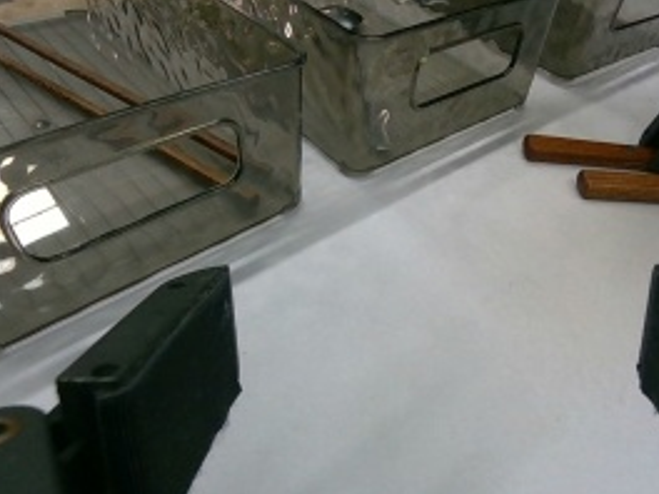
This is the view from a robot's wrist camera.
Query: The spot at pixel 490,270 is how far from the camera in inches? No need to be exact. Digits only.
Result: 10
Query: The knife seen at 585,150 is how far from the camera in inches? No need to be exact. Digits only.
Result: 12
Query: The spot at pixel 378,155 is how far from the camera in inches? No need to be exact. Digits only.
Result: 11
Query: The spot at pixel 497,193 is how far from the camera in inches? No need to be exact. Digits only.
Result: 11
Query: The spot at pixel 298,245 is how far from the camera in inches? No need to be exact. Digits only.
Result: 10
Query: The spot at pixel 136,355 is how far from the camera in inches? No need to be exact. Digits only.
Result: 3
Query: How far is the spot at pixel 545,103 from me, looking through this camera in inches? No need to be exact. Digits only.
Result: 14
